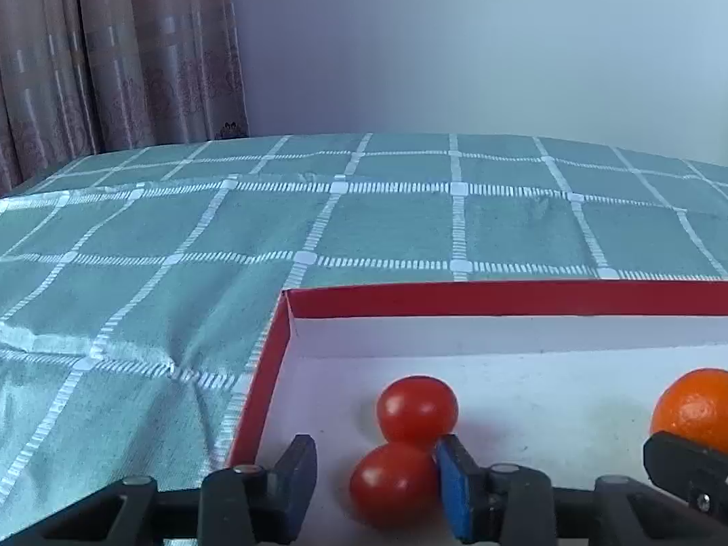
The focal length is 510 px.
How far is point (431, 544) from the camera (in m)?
0.145
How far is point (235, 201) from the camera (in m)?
0.364
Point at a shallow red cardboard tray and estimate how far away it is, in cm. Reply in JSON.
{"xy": [556, 370], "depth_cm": 20.4}
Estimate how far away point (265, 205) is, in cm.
35.7
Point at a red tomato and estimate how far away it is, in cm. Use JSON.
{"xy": [417, 407], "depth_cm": 16.3}
